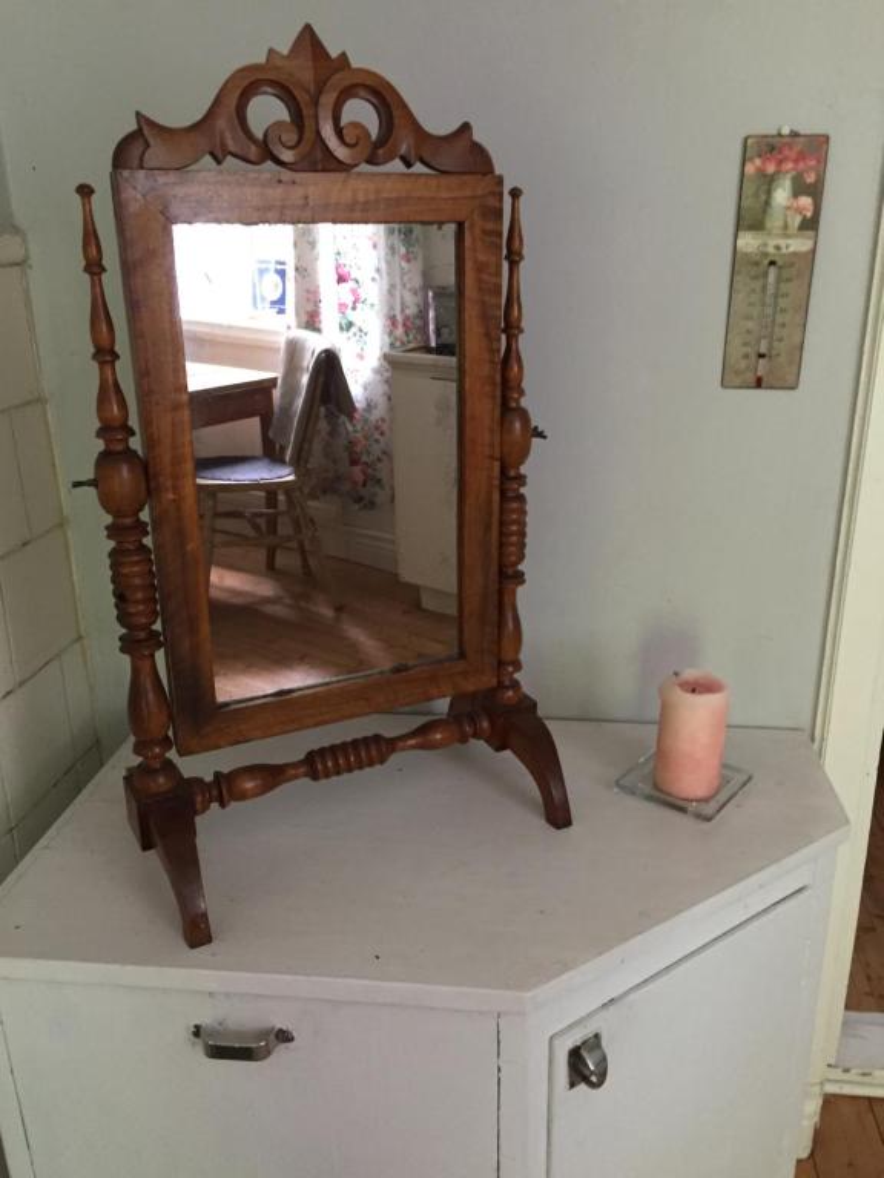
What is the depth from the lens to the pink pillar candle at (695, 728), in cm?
116.0
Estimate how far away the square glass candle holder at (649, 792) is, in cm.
119.0
